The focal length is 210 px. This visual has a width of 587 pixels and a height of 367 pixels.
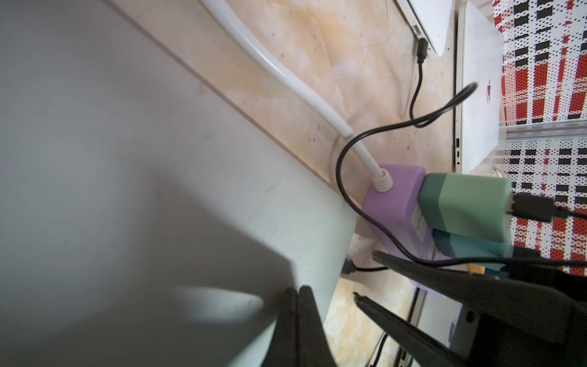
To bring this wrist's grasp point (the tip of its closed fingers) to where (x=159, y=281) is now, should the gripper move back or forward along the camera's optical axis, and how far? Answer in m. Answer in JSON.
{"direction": "back", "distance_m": 0.031}

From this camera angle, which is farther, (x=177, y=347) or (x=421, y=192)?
(x=421, y=192)

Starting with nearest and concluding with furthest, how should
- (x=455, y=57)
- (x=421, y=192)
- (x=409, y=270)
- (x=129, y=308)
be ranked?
(x=129, y=308) → (x=409, y=270) → (x=421, y=192) → (x=455, y=57)

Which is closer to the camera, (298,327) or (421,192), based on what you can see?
(298,327)

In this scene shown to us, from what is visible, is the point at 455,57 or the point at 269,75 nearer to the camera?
the point at 269,75

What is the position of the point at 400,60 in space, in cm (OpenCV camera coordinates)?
(9.3, -9.9, 18.1)

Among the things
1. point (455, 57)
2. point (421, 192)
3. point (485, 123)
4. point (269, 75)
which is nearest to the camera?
point (269, 75)

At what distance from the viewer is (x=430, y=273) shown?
0.375ft

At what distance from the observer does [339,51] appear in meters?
0.130

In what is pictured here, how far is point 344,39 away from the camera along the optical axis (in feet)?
0.432

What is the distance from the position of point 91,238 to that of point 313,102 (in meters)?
0.100

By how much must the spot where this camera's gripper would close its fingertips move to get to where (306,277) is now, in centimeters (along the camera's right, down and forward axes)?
(0.5, -0.3, 1.3)

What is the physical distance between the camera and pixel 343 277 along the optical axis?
0.152 m

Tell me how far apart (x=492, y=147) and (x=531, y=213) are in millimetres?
436

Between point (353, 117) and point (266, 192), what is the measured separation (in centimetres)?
8.9

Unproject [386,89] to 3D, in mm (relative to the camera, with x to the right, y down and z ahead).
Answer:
(74, -70, 169)

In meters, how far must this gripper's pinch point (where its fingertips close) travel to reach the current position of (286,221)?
0.033

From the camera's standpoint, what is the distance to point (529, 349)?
0.338 ft

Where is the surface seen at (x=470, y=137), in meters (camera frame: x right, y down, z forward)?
(0.259, -0.061, 0.304)

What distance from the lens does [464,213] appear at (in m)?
0.129

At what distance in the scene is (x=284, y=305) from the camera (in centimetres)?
8.1

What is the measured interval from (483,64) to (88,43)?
45.8cm

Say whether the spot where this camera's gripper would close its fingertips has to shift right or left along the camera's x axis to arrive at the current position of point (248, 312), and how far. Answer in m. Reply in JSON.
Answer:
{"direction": "left", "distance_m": 0.020}

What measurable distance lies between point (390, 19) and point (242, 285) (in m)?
0.205

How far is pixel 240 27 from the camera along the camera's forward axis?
0.269 ft

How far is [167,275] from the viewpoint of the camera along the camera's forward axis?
66mm
